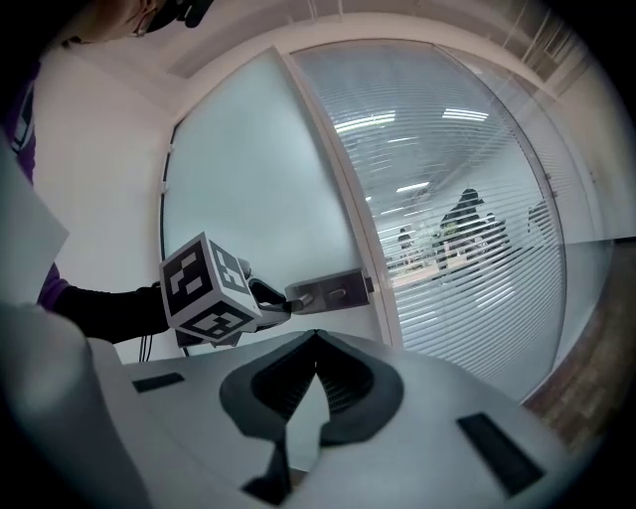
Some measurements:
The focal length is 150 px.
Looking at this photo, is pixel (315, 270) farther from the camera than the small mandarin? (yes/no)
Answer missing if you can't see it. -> missing
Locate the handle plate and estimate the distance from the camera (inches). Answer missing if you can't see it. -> (333, 291), 10.5 in
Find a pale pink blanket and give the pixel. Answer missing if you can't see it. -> missing
